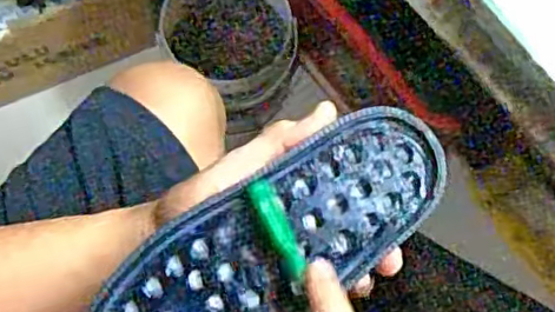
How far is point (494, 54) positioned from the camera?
48.5cm

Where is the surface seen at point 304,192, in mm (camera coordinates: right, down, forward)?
(16, 22, 422)

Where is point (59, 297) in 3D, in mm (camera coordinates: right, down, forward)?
(-134, 87, 437)

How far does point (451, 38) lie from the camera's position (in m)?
0.524

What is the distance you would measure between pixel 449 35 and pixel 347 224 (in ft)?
0.606

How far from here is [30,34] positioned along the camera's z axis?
97.8 centimetres

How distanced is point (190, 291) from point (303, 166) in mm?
97

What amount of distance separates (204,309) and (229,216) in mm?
54

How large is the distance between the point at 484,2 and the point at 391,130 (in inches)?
4.49

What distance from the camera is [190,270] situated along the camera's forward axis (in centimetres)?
40.3

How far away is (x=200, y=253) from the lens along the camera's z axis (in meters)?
0.405

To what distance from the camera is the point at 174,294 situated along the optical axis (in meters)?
0.399

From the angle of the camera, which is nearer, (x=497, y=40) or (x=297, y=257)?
(x=297, y=257)

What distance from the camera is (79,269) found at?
44.0cm

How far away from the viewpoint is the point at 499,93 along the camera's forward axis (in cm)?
50.0

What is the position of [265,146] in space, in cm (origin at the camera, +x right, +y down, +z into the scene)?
(-0.7, -0.5, 43.3)

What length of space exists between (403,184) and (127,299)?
6.83 inches

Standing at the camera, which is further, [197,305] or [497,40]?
[497,40]

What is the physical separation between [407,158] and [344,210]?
50 millimetres

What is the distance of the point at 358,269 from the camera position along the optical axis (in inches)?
16.18
